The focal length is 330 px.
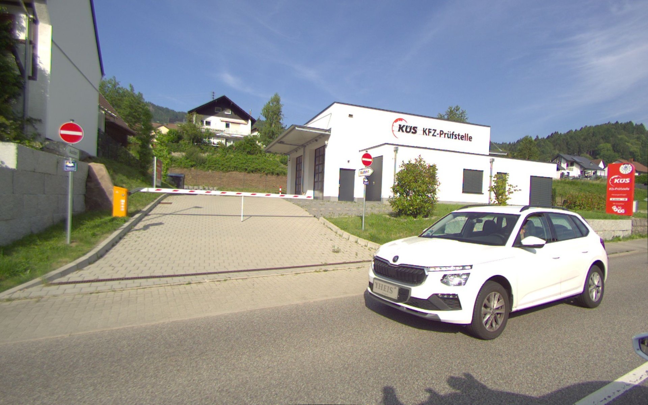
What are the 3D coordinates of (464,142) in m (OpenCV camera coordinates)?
(10.64, -4.65, 25.68)

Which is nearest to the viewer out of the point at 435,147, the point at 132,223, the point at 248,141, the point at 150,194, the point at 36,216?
the point at 36,216

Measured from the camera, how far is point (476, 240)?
4553mm

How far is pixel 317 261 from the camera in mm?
7883

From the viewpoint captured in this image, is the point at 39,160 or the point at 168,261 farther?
the point at 39,160

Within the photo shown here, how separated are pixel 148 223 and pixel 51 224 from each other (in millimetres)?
2241

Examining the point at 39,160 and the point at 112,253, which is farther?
the point at 39,160

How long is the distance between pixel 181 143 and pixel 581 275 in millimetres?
52676

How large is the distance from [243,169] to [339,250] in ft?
145

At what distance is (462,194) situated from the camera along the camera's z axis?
2122 centimetres

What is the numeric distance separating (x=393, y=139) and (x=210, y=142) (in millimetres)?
41786

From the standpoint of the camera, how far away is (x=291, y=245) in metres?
8.85

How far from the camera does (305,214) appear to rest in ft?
43.2

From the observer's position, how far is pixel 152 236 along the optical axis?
8.56 meters

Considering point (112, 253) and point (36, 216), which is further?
point (36, 216)

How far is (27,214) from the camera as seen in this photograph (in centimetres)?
756

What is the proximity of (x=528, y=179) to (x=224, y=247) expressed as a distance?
2281 cm

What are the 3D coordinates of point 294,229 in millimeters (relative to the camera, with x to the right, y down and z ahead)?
(-1024, 754, 10632)

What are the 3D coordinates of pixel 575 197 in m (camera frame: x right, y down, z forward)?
(18.28, -0.50, 24.36)

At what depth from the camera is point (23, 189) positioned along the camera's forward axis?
24.1 feet

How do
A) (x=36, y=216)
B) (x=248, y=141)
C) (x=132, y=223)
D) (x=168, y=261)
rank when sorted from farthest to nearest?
(x=248, y=141) → (x=132, y=223) → (x=36, y=216) → (x=168, y=261)

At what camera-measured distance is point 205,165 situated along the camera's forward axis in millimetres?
48588

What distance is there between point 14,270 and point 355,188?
61.2 ft
